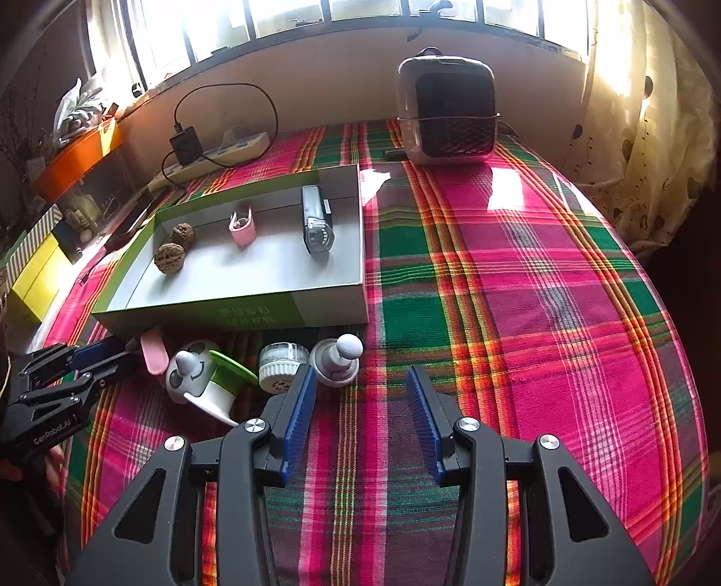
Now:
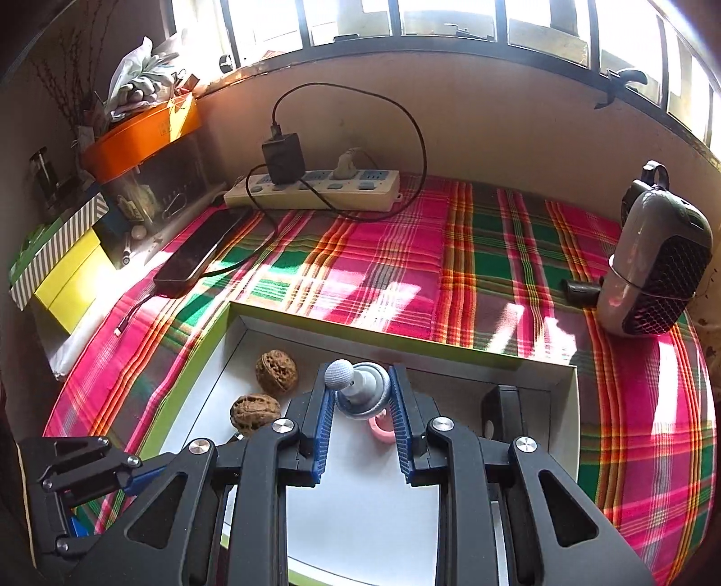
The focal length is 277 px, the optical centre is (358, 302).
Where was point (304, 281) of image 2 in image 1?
hidden
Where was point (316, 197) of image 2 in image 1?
[210, 162]
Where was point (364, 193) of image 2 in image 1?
[240, 149]
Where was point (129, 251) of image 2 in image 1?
[80, 249]
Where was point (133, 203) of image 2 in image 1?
[80, 212]
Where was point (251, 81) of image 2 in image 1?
[157, 99]
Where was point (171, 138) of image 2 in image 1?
[104, 153]
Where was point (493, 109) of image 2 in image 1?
[328, 69]
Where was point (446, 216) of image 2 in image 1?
[299, 147]
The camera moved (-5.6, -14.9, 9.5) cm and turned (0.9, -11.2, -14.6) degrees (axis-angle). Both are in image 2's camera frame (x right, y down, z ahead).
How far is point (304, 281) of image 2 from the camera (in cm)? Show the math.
In image 1: hidden, so can't triangulate
Depth ≈ 24.7 cm
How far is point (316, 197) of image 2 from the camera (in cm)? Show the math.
In image 1: (210, 162)
Lens distortion: too large to triangulate
Depth ≈ 32.9 cm
